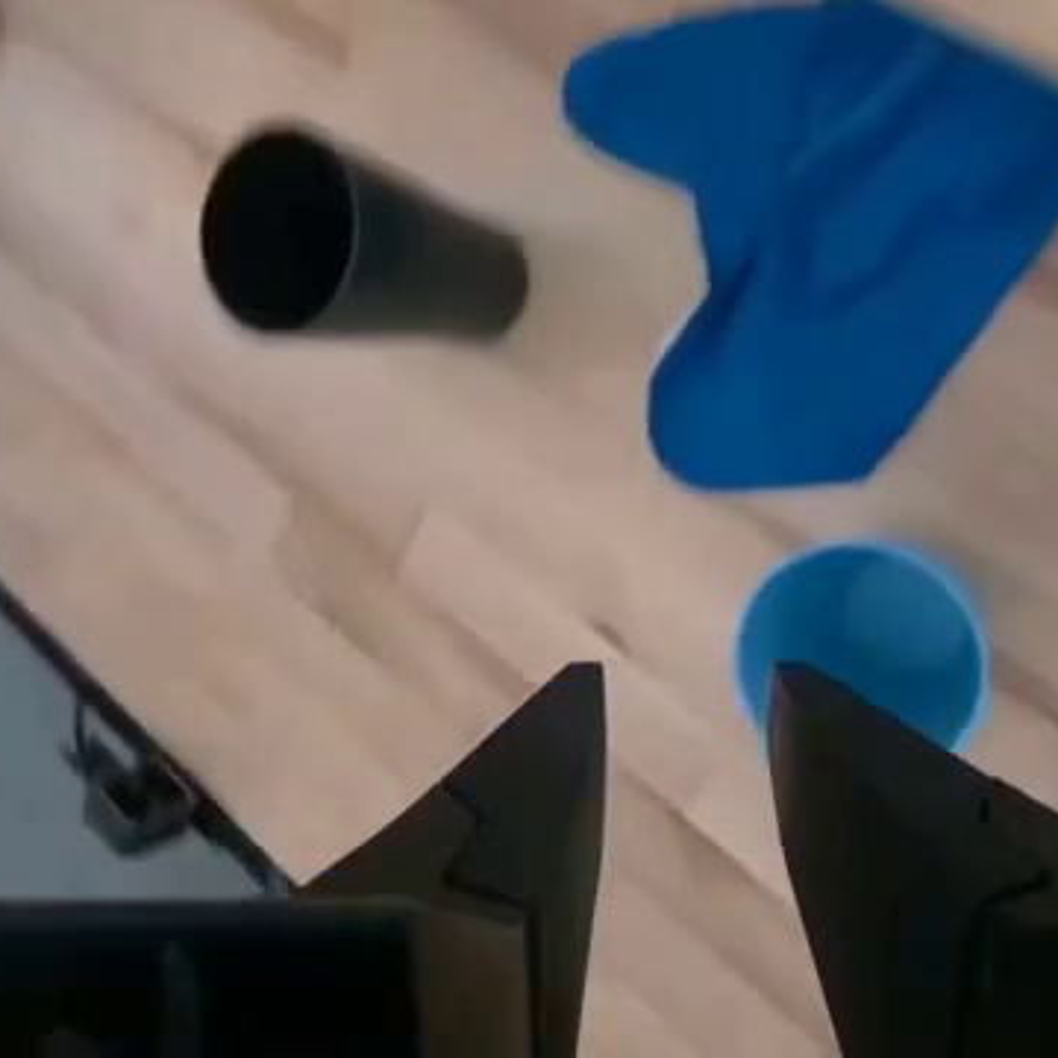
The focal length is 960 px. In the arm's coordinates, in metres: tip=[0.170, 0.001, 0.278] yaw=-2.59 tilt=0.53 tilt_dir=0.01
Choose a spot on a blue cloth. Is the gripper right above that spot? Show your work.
Blue cloth: pixel (874, 157)
Spot straight below the gripper: (980, 521)
Error right in the image ≈ -0.040 m
Error up in the image ≈ 0.136 m
Image right, in the arm's axes = (cos(yaw), sin(yaw)) = (cos(-2.59), sin(-2.59)) = (-0.852, -0.524)
Image up, in the arm's axes = (-sin(yaw), cos(yaw)) = (0.524, -0.852)
Move = error right * image right + error up * image up = -0.040 * (-0.852, -0.524) + 0.136 * (0.524, -0.852) = (0.105, -0.095) m
New position = tip + move = (0.170, 0.001) + (0.105, -0.095) = (0.275, -0.094) m
Distance to move = sqrt(0.105^2 + (-0.095)^2) = 0.142 m
Lined up (within 0.02 m)? 0.142 >= 0.02, so no
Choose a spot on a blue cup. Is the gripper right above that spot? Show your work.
Blue cup: pixel (862, 612)
Spot straight below the gripper: (980, 521)
Error right in the image ≈ -0.043 m
Error up in the image ≈ -0.037 m
Image right, in the arm's axes = (cos(yaw), sin(yaw)) = (cos(-2.59), sin(-2.59)) = (-0.852, -0.524)
Image up, in the arm's axes = (-sin(yaw), cos(yaw)) = (0.524, -0.852)
Move = error right * image right + error up * image up = -0.043 * (-0.852, -0.524) + (-0.037) * (0.524, -0.852) = (0.017, 0.054) m
New position = tip + move = (0.170, 0.001) + (0.017, 0.054) = (0.187, 0.055) m
Distance to move = sqrt(0.017^2 + 0.054^2) = 0.057 m
Lined up (within 0.02 m)? 0.057 >= 0.02, so no
